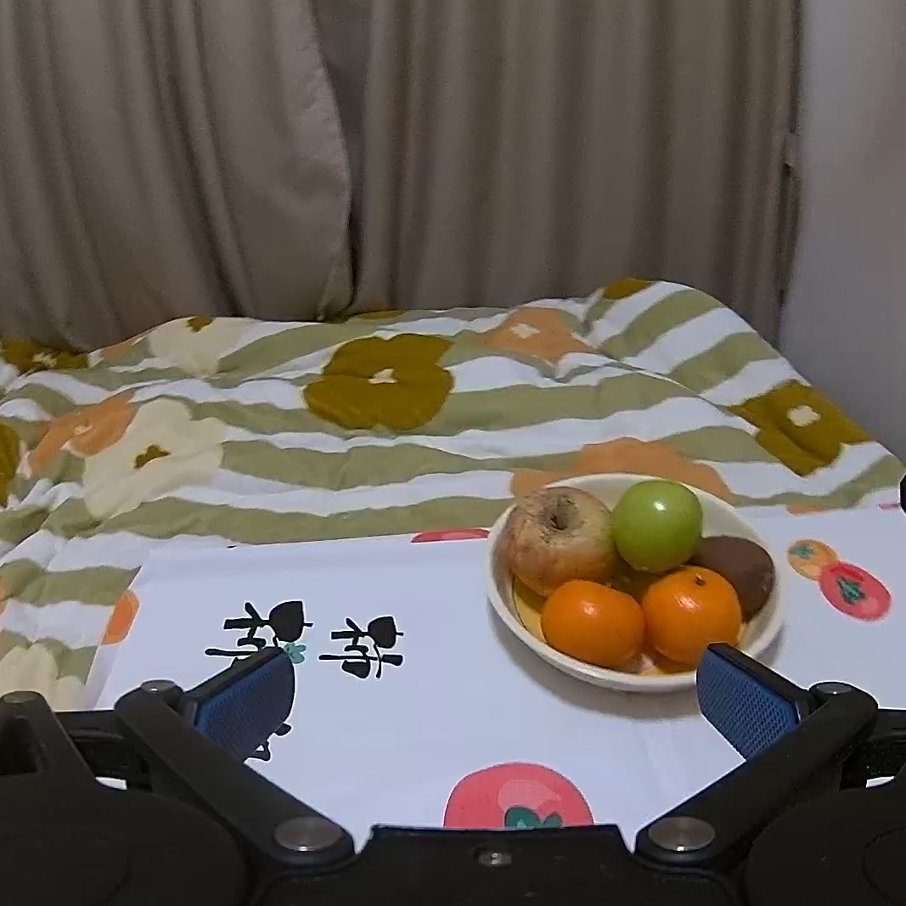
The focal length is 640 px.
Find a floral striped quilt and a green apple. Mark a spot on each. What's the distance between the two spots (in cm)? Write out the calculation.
Floral striped quilt: at (38, 472), depth ~ 86.4 cm
Green apple: at (656, 518), depth ~ 35.9 cm
Gap across the image ~ 86.3 cm
Depth gap = 86.4 - 35.9 = 50.5 cm
Straight-line distance = sqrt(gap across the image**2 + depth gap**2) = sqrt(86.3**2 + 50.5**2) = 100.0 cm
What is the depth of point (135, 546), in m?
0.756
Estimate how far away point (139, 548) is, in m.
0.752
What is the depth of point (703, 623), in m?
0.344
